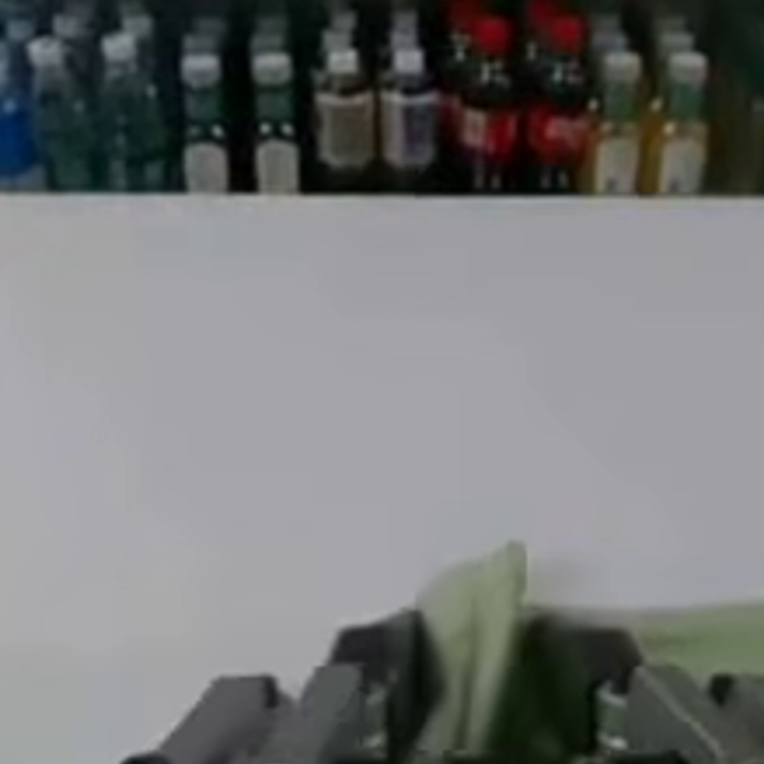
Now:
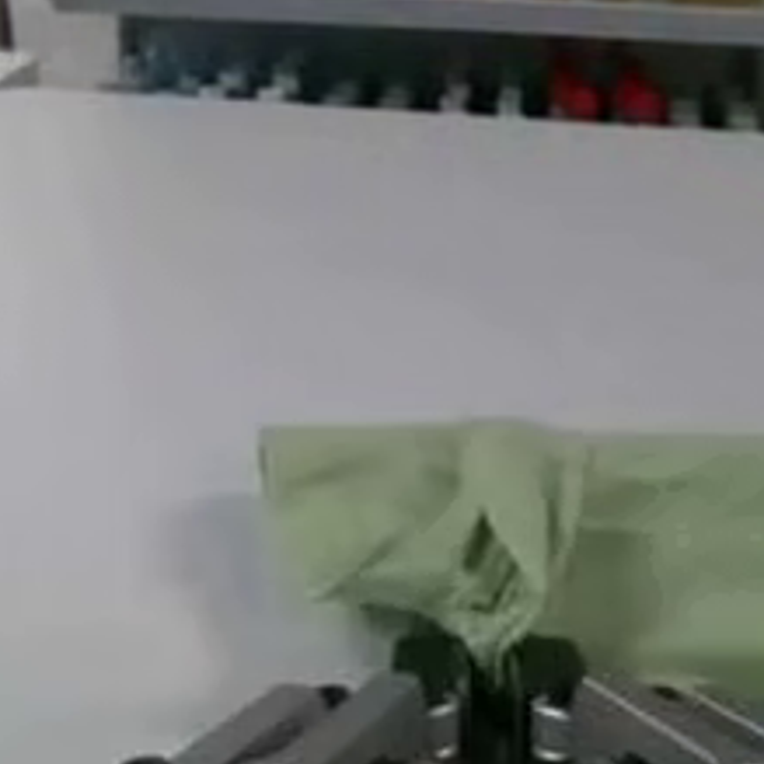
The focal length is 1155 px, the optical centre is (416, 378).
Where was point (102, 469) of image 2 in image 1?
out of view
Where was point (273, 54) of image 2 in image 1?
out of view
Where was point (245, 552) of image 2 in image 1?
out of view
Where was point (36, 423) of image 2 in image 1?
out of view
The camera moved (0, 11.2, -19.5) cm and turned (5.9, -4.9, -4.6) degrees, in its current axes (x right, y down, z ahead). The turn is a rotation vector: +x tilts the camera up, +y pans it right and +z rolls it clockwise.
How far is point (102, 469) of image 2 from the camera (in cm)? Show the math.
Same point in image 1: out of view, so can't triangulate
Estimated depth ~ 30.1 cm
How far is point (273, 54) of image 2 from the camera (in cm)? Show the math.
Same point in image 1: out of view, so can't triangulate
Estimated depth ~ 158.1 cm
